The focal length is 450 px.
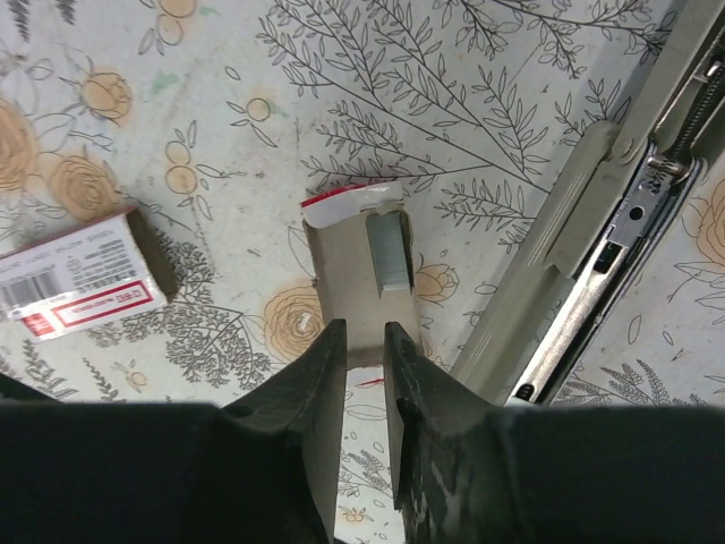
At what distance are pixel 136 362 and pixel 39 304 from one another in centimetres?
4.8

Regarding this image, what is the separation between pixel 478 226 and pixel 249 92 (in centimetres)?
9.5

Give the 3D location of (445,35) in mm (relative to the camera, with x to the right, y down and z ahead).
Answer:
(26, -78, 142)

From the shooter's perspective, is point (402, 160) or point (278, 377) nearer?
point (278, 377)

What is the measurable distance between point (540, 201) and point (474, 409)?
10.7 cm

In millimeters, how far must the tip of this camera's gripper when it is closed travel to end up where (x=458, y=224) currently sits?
54

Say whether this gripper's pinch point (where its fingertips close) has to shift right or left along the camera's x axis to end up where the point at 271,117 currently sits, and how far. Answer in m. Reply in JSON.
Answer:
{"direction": "left", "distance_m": 0.033}

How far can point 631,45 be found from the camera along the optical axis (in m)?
0.137

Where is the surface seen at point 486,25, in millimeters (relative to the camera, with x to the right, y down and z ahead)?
(38, -80, 140)

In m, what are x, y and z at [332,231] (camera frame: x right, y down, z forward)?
(-0.013, -0.017, 0.171)

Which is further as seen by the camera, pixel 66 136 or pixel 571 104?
pixel 66 136

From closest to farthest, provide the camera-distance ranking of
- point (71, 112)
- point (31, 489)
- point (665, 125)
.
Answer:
point (31, 489) → point (665, 125) → point (71, 112)

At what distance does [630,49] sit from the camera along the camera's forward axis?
0.138 metres

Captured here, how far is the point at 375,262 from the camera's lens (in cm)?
17.3

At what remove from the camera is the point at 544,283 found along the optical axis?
0.516ft

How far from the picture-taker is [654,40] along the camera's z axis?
13.6 centimetres

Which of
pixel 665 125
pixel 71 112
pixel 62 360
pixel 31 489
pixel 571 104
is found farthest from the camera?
pixel 62 360

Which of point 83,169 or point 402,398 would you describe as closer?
point 402,398

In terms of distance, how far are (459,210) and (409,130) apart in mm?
34

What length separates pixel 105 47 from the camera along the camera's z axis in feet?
0.510

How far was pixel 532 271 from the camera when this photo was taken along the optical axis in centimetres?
16.4

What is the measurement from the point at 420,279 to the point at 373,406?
0.066 meters

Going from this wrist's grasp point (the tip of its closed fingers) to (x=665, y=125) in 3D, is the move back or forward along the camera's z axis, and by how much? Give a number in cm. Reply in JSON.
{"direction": "back", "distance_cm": 2.8}

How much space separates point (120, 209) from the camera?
17.9cm

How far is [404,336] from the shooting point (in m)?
0.127

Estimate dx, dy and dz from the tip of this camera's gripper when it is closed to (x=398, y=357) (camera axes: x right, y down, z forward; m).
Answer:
(0.008, 0.001, -0.042)

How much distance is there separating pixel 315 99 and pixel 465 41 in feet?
0.174
